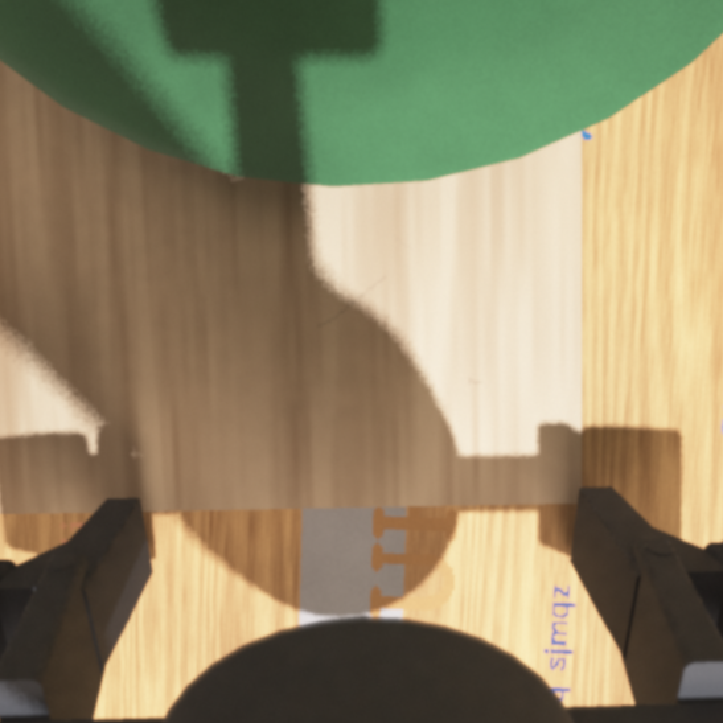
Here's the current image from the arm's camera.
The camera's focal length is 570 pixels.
Are the camera and the point at (571, 485) separated by more than 4 inches? Return a boolean.
true
Are the camera and the point at (319, 24) separated by more than 9 inches? Return a boolean.
false
Are the camera and the point at (545, 175) separated by more than 2 inches? Return a boolean.
true
Are the camera and the point at (414, 317) separated by more than 14 inches? Return a boolean.
false
Are the camera and the point at (534, 348) separated by more than 10 inches? Return a boolean.
false
Are the camera and the point at (138, 459) separated by more than 8 inches? Return a boolean.
false
